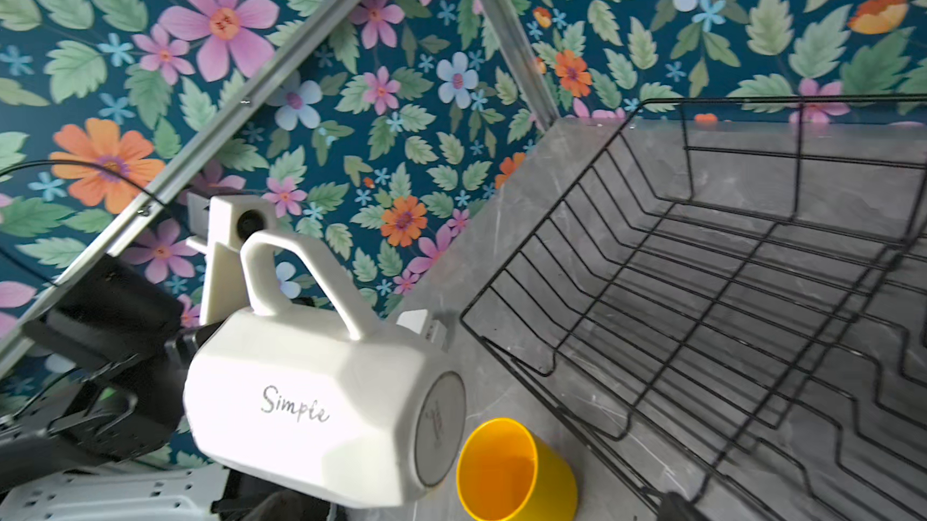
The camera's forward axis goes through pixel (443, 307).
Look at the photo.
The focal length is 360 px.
Position of the yellow mug w.r.t. the fingertips, camera axes x right, y down, z forward, in centimetres. Answer: (4.4, 12.0, 28.0)
